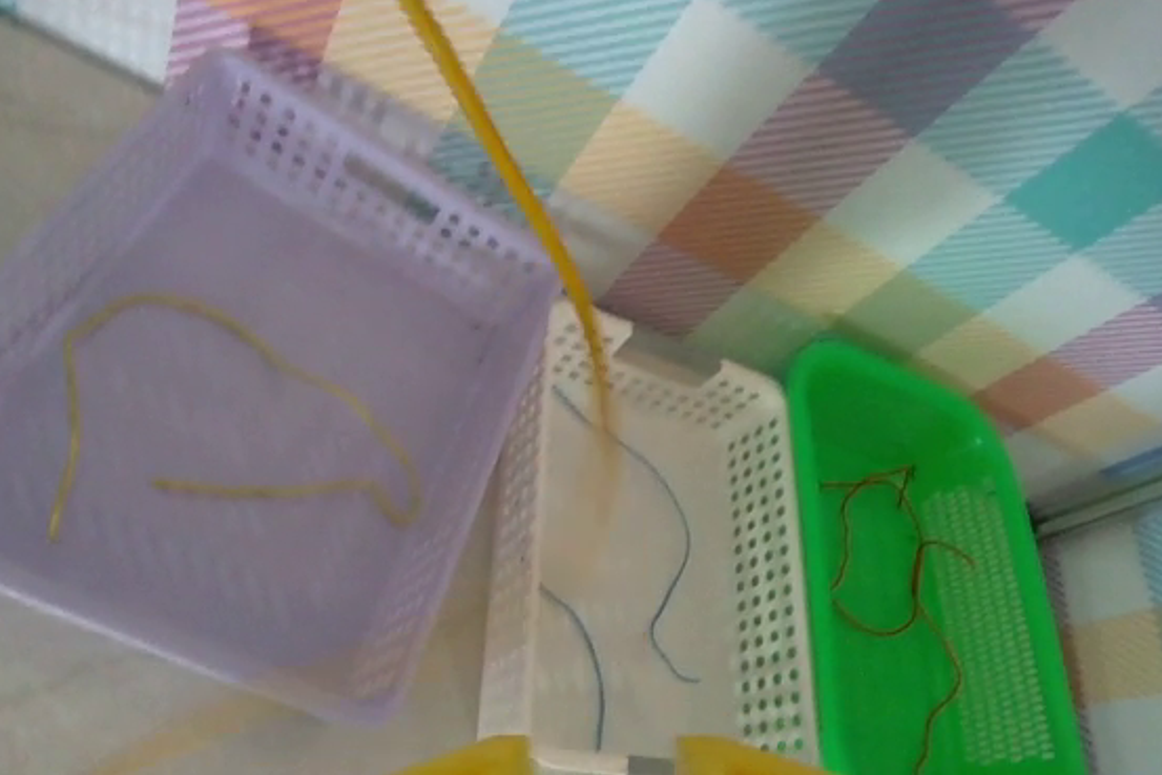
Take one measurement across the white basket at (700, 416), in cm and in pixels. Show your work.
True size ~ 21.5 cm
Opposite edges: (496, 532), (799, 556)
Apparent size = sqrt((799 - 496)**2 + (556 - 532)**2) = 304 px
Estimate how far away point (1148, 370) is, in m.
0.719
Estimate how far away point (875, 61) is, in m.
0.498
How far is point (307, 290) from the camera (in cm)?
54.9
